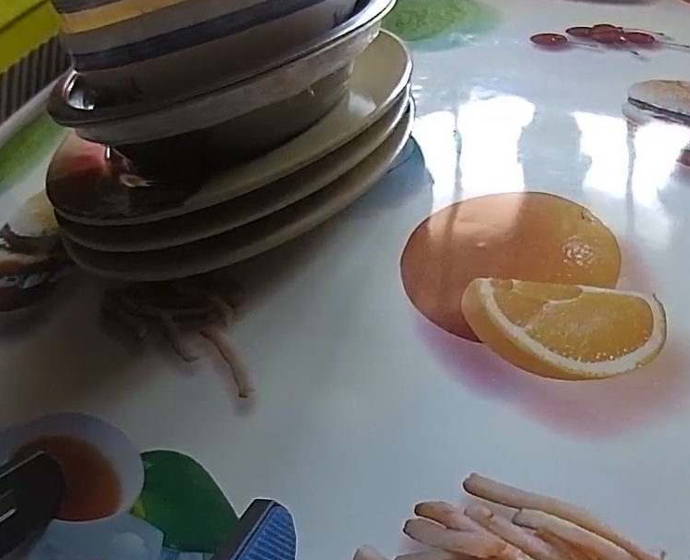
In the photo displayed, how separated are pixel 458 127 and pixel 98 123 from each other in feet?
0.444

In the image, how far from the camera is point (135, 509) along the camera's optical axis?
134 mm

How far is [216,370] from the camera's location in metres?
0.159

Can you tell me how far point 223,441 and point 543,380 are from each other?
0.273 feet

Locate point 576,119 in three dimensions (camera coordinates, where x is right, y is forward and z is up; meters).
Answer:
(0.090, 0.211, 0.067)

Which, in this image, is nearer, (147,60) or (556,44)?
(147,60)

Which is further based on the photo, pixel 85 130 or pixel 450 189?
pixel 450 189

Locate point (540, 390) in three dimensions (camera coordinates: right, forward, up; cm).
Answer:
(4.7, 13.0, -2.7)

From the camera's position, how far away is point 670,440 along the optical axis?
0.111m

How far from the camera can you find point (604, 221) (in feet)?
0.544

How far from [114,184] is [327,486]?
124 mm

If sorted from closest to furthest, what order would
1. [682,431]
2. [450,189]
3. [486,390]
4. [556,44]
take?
[682,431] < [486,390] < [450,189] < [556,44]

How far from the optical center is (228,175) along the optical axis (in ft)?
0.546

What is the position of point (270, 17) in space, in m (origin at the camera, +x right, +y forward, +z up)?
(-0.025, 0.151, 0.074)

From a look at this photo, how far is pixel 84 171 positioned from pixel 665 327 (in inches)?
7.89

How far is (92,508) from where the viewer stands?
0.137 m

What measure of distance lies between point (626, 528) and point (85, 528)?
5.35 inches

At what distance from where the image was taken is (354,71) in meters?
0.214

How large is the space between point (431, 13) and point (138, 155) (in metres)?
0.224

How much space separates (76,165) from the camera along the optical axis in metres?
0.202

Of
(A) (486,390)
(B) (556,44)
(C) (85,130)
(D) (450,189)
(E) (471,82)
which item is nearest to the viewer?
(A) (486,390)

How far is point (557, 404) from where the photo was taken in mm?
126

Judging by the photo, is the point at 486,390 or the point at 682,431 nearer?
the point at 682,431
